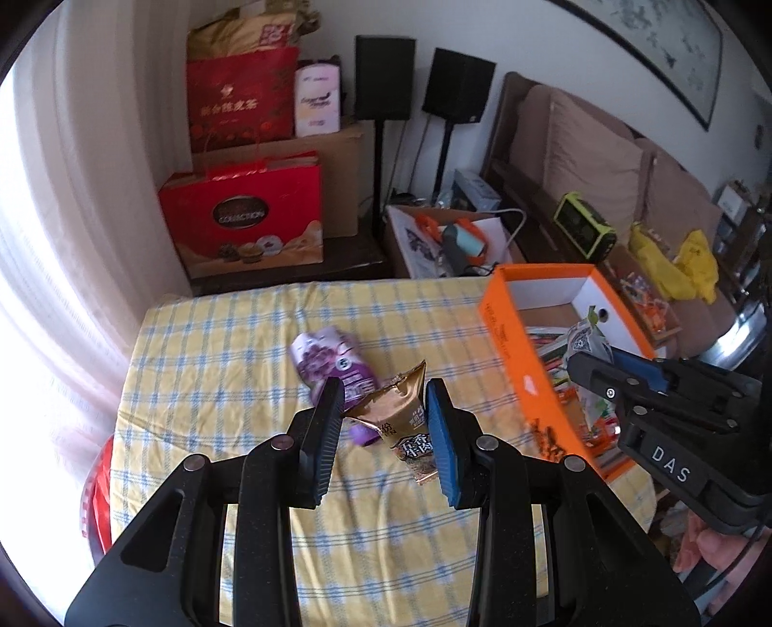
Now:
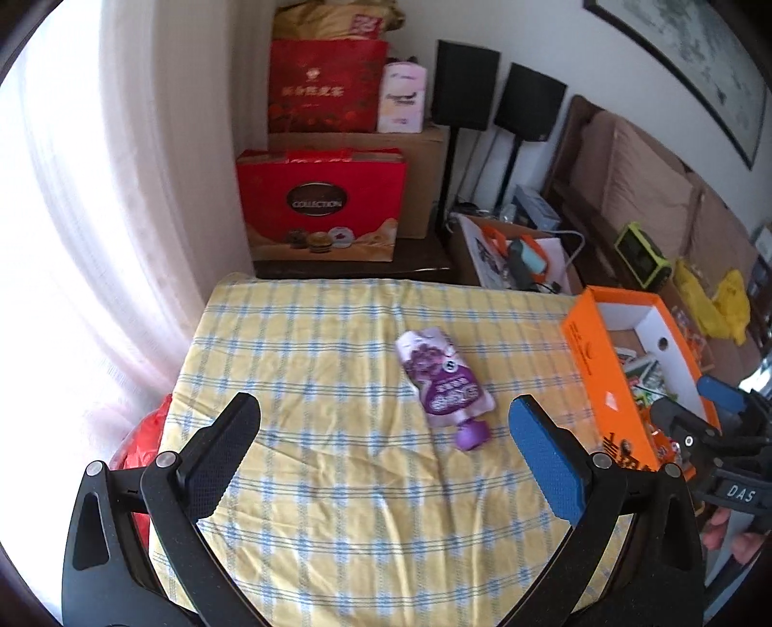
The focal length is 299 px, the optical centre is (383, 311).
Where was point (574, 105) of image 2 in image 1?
[508, 82]
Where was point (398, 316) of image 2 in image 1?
[300, 319]
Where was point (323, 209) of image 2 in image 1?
[248, 220]
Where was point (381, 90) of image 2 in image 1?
[296, 96]
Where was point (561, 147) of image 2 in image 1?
[498, 126]
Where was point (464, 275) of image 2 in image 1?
[396, 266]
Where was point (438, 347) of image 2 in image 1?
[329, 346]
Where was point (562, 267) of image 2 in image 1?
[503, 247]
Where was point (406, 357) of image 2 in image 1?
[299, 359]
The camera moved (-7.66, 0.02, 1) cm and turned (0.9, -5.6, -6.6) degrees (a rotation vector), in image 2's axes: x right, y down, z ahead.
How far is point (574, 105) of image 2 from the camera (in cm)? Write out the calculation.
Same point in image 1: (508, 82)
Lens distortion: too large to triangulate
Estimated depth: about 69.2 cm
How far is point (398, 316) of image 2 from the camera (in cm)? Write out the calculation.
Same point in image 1: (300, 319)
Lens distortion: small
With the camera's turn undone = (300, 319) rotated by (-0.9, 5.6, 6.6) degrees = (330, 316)
Parallax in x = 330 - 398 = -68 px
Pixels from centre = 330 - 383 = -53 px
Depth = (focal length * move right - pixels from centre * move ahead) / parallax = (299 * (-7.66) - (-53) * 1) / (-68) = (-2290.34 - (-53)) / (-68) = -2237.34 / (-68) = 32.9 cm
